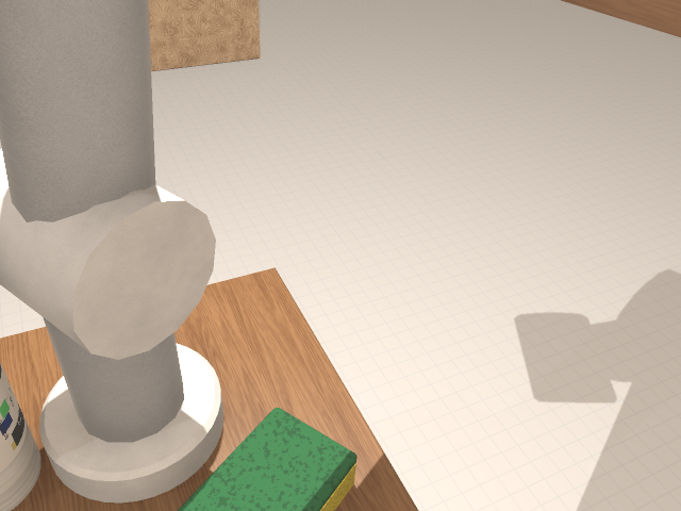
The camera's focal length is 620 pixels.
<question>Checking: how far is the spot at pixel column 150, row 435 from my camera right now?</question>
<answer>About 439 millimetres.</answer>
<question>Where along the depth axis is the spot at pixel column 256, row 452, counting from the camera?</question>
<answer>About 431 millimetres.</answer>
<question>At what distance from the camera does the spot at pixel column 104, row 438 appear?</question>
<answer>About 432 millimetres.</answer>
